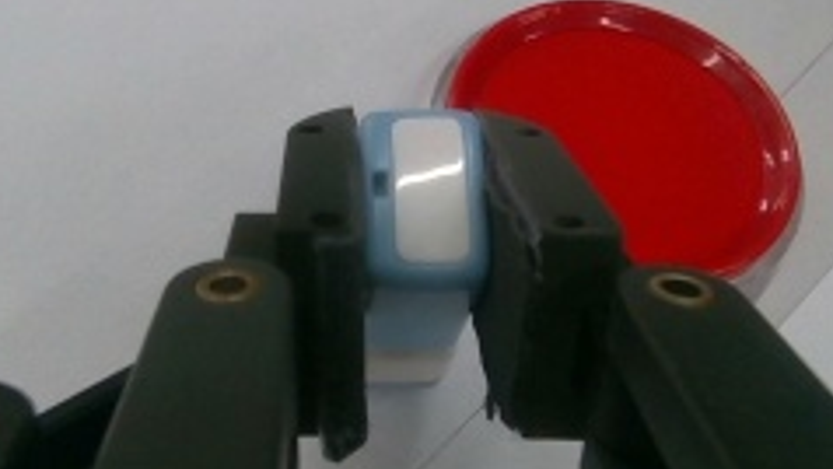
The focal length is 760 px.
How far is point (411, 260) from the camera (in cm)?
9.9
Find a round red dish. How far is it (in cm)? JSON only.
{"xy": [663, 113], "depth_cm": 16.5}
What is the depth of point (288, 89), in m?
0.179
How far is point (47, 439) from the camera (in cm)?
6.9
